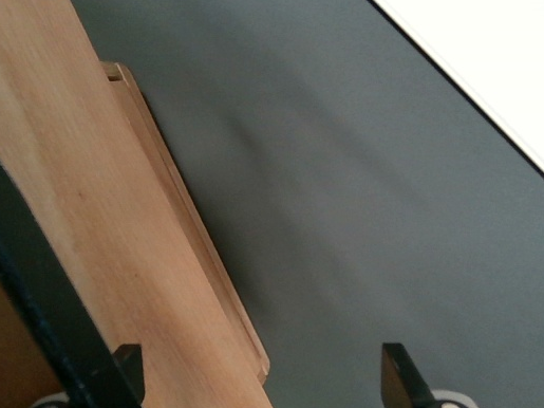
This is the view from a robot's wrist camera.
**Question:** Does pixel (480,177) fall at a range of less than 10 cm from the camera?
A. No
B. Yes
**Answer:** A. No

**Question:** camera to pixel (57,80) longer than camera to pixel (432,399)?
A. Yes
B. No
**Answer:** A. Yes

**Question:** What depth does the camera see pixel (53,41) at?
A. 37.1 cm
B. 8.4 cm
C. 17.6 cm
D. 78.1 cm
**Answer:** C. 17.6 cm

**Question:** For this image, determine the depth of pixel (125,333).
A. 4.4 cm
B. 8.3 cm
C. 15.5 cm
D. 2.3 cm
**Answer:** C. 15.5 cm

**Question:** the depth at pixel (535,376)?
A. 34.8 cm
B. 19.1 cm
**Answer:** A. 34.8 cm

